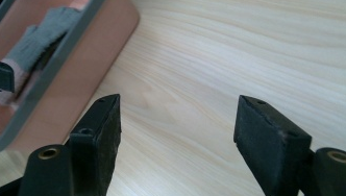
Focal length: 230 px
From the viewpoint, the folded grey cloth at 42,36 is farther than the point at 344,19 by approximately 5.4 cm.
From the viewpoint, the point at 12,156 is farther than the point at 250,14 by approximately 7.9 cm.
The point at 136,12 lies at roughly 32.0 cm from the camera.
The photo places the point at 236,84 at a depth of 24.4 cm.
